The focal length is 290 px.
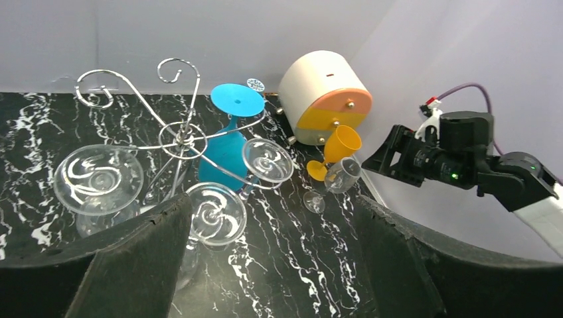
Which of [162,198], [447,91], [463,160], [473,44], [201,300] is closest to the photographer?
[463,160]

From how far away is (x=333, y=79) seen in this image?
0.760m

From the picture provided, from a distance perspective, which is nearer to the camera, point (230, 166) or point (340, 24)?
point (230, 166)

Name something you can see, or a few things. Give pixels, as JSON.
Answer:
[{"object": "blue glass", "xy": [228, 139]}, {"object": "wine glass rack", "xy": [178, 136]}]

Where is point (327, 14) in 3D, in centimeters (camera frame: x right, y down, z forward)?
(15.2, -43.5, 84.4)

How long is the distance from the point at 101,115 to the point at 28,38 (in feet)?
0.635

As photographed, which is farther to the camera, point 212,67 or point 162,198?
point 212,67

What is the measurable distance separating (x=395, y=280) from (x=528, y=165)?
16.60 inches

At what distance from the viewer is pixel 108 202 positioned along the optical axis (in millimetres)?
255

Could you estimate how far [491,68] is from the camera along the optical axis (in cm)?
69.1

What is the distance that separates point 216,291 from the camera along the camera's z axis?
563 mm

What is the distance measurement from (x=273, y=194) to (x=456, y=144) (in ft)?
1.477

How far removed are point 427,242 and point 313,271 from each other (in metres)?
0.645

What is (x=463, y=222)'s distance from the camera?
0.783 metres

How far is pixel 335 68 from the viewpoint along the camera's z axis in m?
0.789

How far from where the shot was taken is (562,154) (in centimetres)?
60.5

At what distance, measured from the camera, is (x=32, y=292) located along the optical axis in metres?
0.053

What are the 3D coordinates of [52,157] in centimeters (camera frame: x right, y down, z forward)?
(-45.3, -0.9, 57.3)
